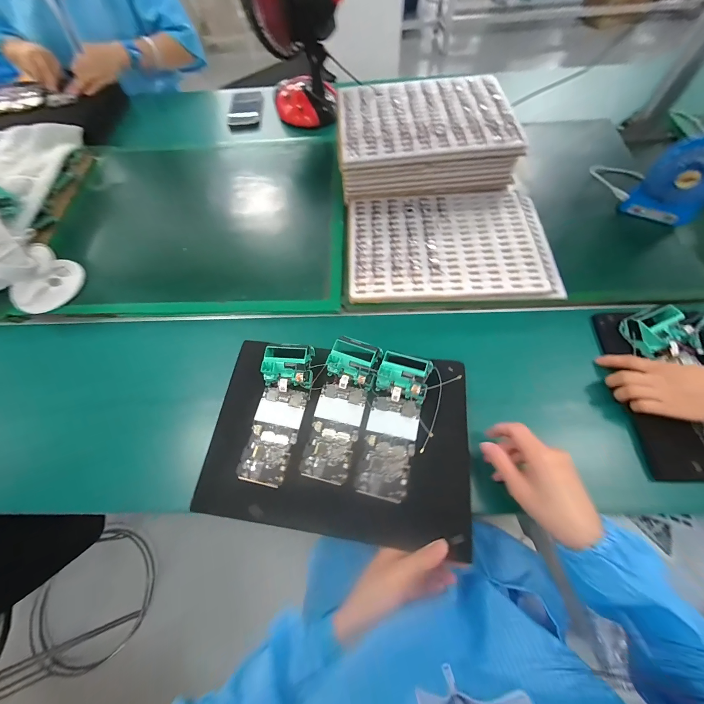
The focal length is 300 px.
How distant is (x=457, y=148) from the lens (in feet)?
1.727

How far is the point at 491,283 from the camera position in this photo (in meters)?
0.486

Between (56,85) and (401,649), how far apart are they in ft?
4.265

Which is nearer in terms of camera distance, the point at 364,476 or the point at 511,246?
the point at 364,476

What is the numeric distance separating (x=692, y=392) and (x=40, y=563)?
3.898ft

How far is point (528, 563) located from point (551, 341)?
1.213 ft

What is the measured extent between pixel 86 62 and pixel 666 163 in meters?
1.249

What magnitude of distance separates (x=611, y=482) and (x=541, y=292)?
0.353m

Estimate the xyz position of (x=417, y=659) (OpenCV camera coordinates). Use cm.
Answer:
(6.6, 30.7, 30.4)

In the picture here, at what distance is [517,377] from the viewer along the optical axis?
64.1 centimetres

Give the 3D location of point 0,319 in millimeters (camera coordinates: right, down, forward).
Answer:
(-603, -56, 522)

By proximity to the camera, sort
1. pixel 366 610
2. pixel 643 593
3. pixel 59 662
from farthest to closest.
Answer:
pixel 59 662 > pixel 366 610 > pixel 643 593

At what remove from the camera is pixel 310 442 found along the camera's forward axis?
418 millimetres

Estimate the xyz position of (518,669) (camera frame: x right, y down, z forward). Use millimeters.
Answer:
(158, 302, 289)

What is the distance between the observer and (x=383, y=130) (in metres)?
0.547

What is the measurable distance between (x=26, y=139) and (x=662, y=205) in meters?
1.242

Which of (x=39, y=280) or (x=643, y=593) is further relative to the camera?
(x=39, y=280)

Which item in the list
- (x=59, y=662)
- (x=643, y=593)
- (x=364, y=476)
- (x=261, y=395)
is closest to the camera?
(x=643, y=593)

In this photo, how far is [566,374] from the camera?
564 millimetres

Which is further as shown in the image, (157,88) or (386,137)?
(157,88)

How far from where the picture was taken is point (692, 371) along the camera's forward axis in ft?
1.217

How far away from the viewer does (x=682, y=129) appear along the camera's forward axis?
654 millimetres

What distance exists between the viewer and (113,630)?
896mm
